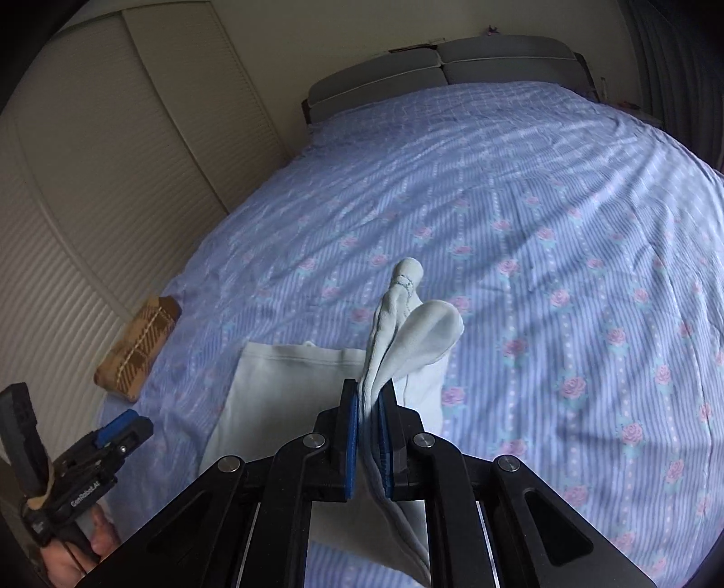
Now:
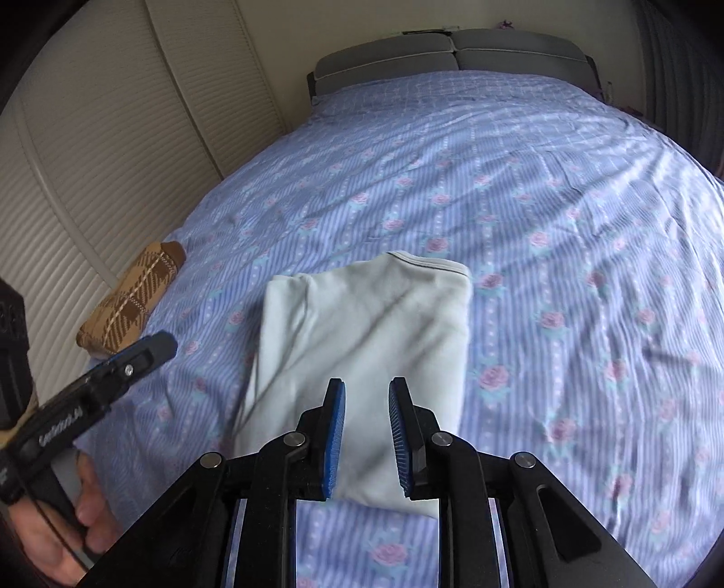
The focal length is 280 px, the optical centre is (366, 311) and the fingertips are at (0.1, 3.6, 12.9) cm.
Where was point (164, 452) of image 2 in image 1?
[160, 476]
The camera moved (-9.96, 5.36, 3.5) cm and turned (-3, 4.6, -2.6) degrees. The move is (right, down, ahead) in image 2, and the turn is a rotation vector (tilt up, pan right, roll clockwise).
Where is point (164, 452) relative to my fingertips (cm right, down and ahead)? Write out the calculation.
In image 1: (160, 476)
Lens distortion: too large to triangulate
Estimated depth ≈ 20.1 cm
Right of the camera ≈ -20.5 cm
Down from the camera ≈ 14.3 cm
From the fingertips = (right, down, depth) - fingertips = (-20.5, 14.3, 20.1) - (0.1, 3.6, 12.9) = (-20.6, 10.7, 7.2) cm
If I closed now, would that point be between the fingertips? no
